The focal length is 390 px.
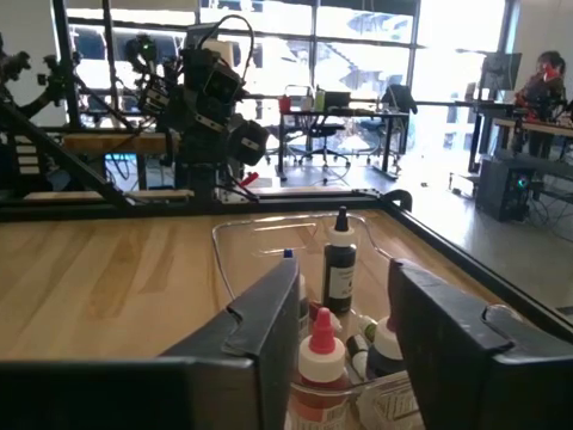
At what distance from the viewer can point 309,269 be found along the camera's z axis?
1.778ft

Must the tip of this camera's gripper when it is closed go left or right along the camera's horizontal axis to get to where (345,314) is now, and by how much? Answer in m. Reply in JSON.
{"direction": "right", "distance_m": 0.048}

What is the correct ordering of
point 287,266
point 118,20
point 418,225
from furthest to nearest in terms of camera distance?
point 118,20 > point 418,225 > point 287,266

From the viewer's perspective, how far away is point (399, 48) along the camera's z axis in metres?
4.23

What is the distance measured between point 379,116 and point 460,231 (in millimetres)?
1626

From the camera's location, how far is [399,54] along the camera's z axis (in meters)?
4.25

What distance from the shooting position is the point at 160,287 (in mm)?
490

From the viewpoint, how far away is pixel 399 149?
4.38 metres

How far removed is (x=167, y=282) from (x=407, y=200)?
20.49 inches

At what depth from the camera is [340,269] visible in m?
0.41

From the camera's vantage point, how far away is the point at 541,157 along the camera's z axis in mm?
3330

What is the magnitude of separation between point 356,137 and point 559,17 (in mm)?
2356

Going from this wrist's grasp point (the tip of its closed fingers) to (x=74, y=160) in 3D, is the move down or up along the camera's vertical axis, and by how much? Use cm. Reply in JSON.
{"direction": "up", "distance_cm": 11.1}

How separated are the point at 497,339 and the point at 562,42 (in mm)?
4864

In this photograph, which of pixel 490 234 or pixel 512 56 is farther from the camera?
pixel 512 56

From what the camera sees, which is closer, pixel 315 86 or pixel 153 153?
pixel 153 153

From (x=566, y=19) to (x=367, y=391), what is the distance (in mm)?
4835

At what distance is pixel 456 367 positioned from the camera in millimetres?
68

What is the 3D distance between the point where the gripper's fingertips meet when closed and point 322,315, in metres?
0.12

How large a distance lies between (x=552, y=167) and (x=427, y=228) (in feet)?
10.18

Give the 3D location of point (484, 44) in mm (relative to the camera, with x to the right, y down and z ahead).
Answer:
(2296, -1977, 4334)

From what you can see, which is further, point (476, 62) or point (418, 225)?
point (476, 62)

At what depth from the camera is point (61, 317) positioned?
42.7 cm

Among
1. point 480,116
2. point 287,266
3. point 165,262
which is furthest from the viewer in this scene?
point 480,116

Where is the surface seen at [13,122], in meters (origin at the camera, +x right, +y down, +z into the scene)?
(-0.442, -0.151, 0.664)

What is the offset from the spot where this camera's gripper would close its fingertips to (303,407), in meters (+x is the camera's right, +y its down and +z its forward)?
(-0.008, 0.094, 0.119)

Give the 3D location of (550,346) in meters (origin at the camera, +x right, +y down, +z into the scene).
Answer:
(0.042, 0.021, 0.058)
